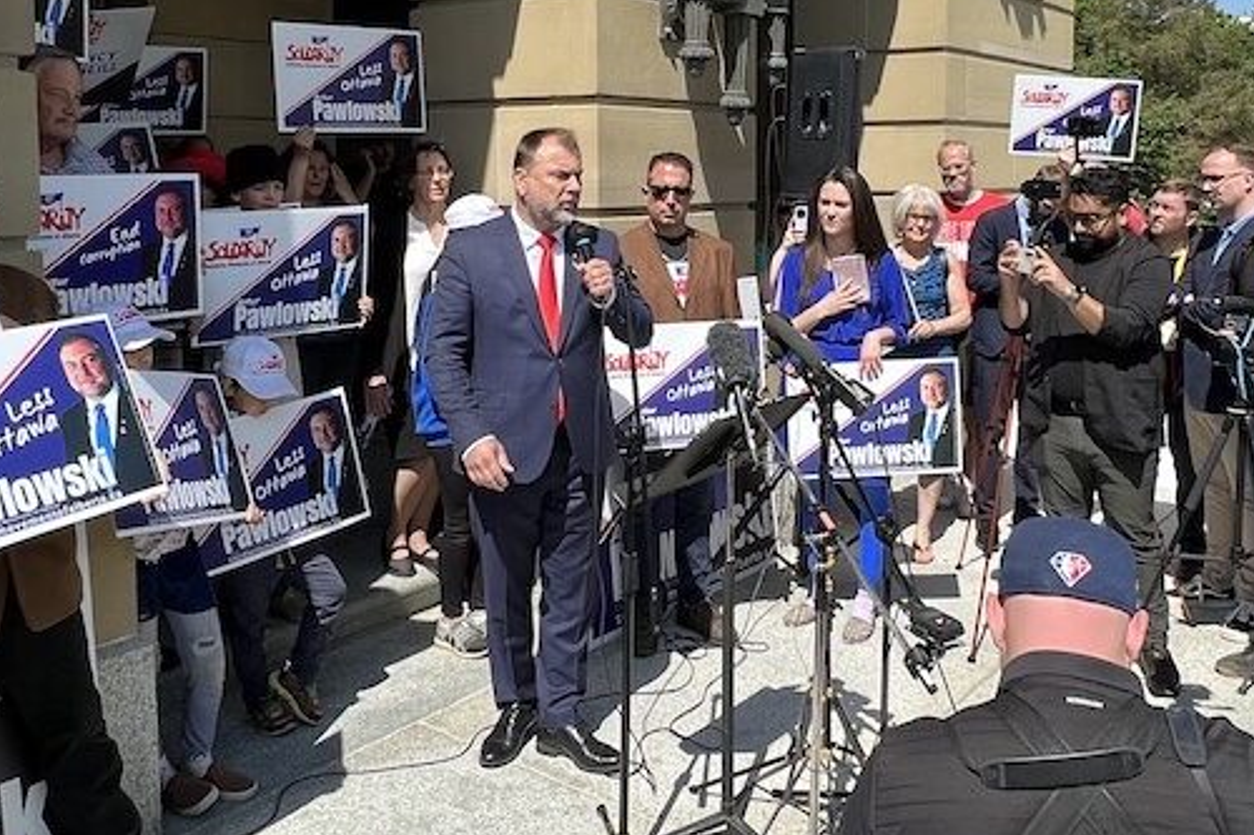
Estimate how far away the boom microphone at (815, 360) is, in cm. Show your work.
Edges: (764, 344), (878, 371)
Actual size across the line of sight ≈ 30.2 cm
Apparent size = √((878 - 764)² + (371 - 344)²) = 117 px
Focal length ≈ 1430 px
Distance from the camera = focal length · actual size / apparent size = 1430 · 30.2 / 117 = 369.1 cm
